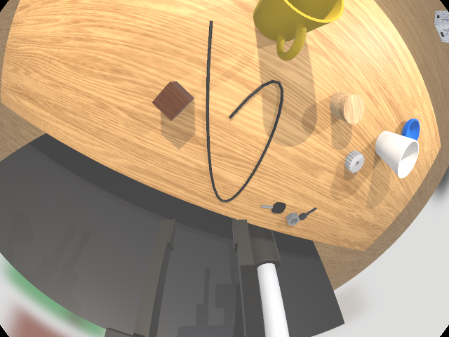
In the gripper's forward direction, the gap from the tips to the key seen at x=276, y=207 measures 6.2 inches.
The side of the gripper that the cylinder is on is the right.
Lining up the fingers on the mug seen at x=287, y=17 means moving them 2.9 inches right and 6.2 inches up.
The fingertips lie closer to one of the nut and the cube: the cube.
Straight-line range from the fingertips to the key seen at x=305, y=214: 11.8 inches.
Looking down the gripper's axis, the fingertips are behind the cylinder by 5.0 inches.
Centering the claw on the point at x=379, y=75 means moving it 12.2 inches right and 5.7 inches up.
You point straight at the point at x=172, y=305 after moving 4.3 inches left and 13.4 inches down.
